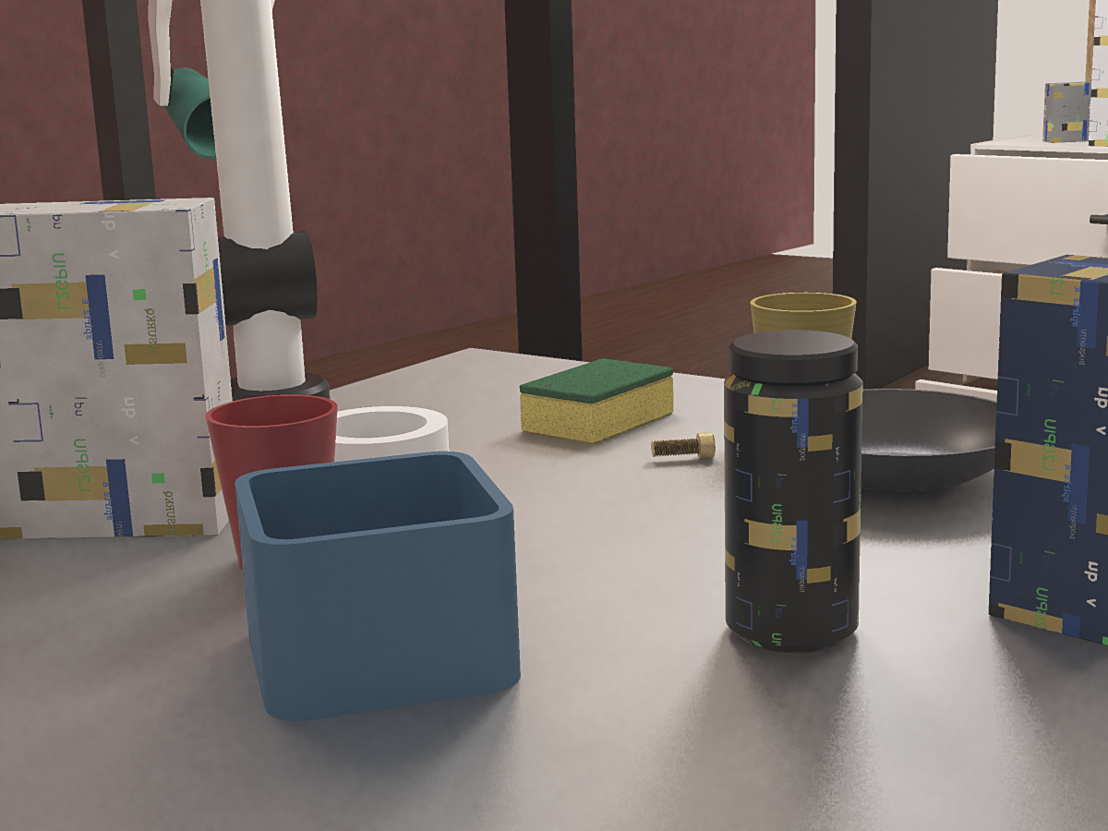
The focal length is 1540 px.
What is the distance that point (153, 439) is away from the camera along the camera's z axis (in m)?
0.95

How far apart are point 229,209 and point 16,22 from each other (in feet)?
8.92

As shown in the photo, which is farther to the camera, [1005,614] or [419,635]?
[1005,614]

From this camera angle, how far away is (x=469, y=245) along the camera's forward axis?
4758mm

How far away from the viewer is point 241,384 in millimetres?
1200

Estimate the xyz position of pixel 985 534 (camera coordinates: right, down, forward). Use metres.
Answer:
(0.258, 0.071, 0.918)

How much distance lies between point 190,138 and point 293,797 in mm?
1150

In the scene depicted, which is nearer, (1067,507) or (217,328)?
(1067,507)

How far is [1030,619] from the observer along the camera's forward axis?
77.9cm

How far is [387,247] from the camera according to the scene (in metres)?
4.51

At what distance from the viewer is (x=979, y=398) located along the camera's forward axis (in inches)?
42.36

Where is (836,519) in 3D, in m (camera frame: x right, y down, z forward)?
(0.136, 0.050, 0.740)

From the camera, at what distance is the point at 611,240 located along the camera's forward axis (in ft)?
17.22

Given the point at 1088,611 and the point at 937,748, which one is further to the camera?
the point at 1088,611

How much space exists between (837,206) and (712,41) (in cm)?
201.8

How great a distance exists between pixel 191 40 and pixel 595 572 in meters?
3.36

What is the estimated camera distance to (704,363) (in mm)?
4147

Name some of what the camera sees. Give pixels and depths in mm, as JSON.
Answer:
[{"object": "bolt", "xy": [686, 447], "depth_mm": 1086}, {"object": "jar", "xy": [792, 489], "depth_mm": 732}]
